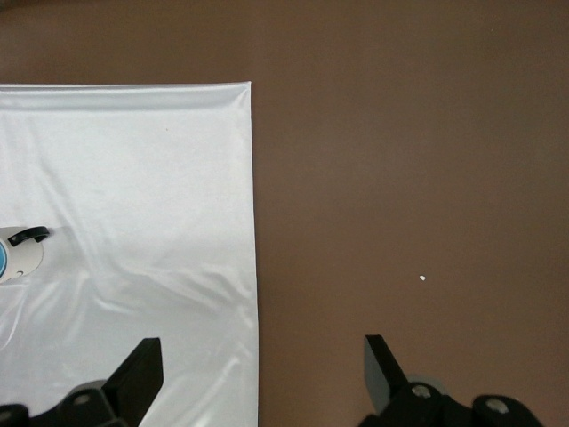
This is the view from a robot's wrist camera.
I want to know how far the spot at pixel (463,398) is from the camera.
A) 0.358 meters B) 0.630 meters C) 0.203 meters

B)

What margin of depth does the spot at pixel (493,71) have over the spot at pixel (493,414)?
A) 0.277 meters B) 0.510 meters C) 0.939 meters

B)

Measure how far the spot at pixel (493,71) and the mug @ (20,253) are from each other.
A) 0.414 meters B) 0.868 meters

B)

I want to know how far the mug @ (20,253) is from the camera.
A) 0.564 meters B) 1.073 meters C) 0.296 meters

A)

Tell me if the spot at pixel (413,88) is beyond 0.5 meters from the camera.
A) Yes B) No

A)

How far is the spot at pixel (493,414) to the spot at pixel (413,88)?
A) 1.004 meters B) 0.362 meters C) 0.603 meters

C)

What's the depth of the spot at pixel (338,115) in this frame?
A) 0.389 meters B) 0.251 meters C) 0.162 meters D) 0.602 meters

D)

